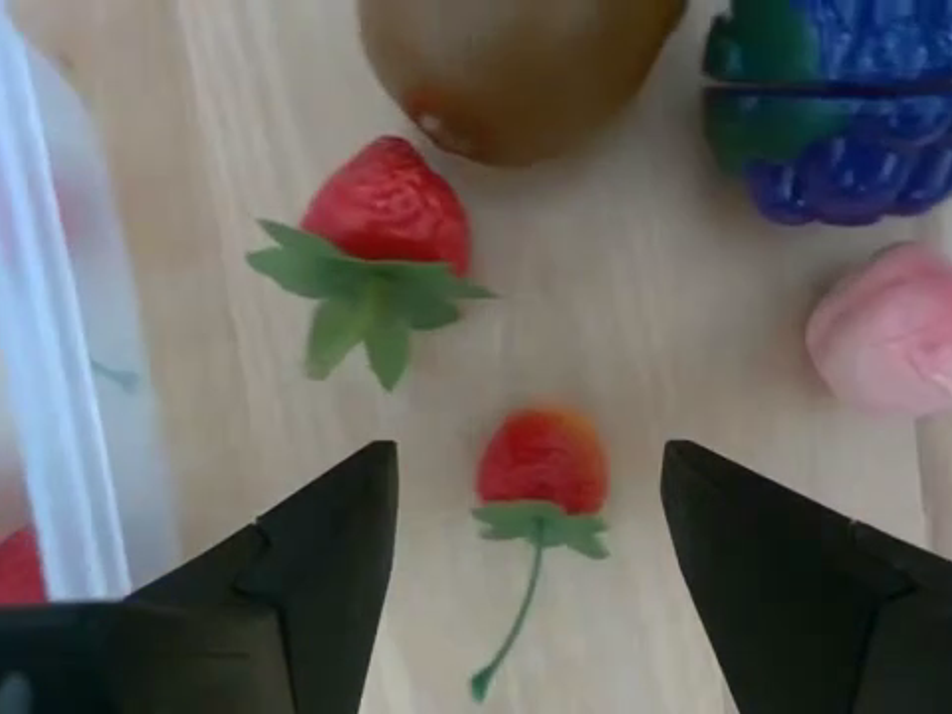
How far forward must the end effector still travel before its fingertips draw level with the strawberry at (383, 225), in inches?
0.4 in

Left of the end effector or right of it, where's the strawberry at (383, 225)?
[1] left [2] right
[1] left

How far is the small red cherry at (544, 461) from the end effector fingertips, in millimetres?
12 mm

